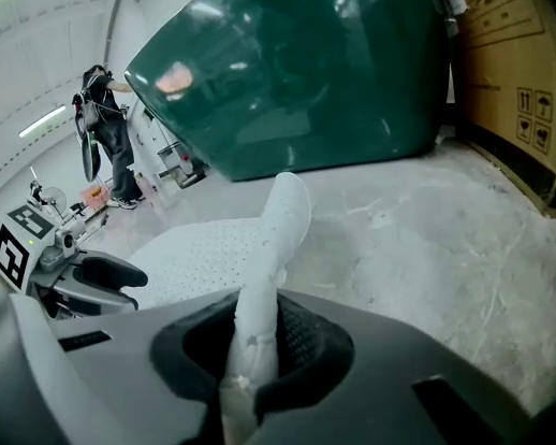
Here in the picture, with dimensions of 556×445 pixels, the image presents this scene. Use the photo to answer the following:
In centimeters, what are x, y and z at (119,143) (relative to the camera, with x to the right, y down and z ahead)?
(-126.4, -61.8, 85.6)

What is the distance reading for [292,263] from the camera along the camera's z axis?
0.224m

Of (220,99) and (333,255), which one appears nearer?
(333,255)

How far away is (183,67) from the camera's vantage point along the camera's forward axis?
11.38 inches

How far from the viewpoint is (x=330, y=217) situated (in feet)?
0.909

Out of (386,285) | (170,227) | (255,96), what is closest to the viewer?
(386,285)

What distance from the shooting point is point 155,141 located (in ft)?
3.090

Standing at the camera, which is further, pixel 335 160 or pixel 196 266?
pixel 335 160

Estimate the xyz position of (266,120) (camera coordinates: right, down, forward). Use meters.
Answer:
(-0.025, -0.262, 0.372)

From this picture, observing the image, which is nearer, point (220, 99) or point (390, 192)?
point (390, 192)

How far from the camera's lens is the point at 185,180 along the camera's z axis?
88.9cm

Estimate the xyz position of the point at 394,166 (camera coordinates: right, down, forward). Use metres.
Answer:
(0.286, -0.130, 0.341)

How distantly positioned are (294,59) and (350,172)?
0.290 meters

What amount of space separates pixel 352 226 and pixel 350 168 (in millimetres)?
226

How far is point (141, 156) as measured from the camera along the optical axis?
4.202 ft

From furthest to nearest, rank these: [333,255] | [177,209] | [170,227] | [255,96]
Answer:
[177,209]
[170,227]
[255,96]
[333,255]

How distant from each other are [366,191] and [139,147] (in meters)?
1.936

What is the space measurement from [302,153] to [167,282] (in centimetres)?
43.7

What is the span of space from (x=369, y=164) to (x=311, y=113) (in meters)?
0.197

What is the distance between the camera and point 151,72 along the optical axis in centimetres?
30.8

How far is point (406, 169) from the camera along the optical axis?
12.33 inches

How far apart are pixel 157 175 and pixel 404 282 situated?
2012mm

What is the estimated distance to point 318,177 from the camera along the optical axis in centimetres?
41.6
